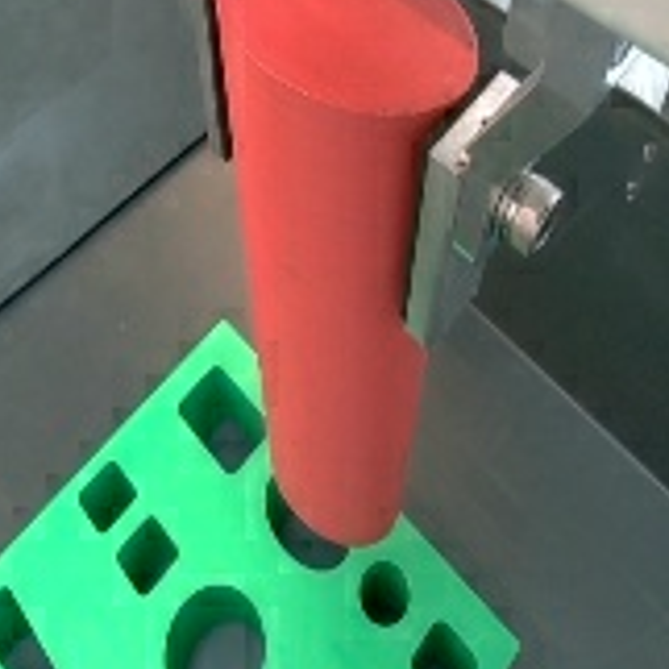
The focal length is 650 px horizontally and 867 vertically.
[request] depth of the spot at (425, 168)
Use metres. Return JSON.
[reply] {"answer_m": 0.120}
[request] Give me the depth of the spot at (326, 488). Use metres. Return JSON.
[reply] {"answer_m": 0.188}
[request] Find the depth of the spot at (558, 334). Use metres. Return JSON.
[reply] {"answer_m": 0.432}
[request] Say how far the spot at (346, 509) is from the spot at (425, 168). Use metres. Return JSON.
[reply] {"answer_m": 0.098}
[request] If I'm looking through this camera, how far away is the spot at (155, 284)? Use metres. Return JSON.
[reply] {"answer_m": 0.498}
